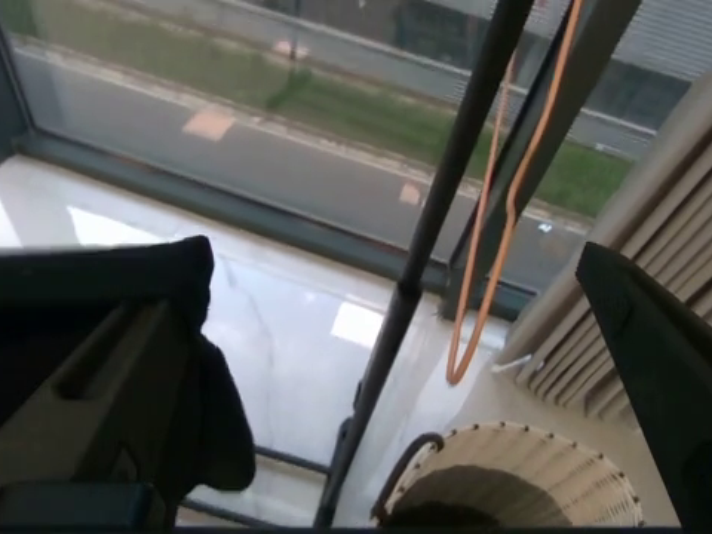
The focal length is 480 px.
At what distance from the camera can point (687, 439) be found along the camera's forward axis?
0.511 ft

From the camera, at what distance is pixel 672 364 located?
0.551 ft

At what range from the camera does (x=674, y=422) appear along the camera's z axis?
0.540 ft

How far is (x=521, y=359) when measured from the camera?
1.437m

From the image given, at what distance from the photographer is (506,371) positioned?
4.750 ft

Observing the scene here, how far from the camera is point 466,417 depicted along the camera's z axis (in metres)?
1.354

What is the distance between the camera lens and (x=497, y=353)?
1463 mm

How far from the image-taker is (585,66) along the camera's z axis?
960 millimetres
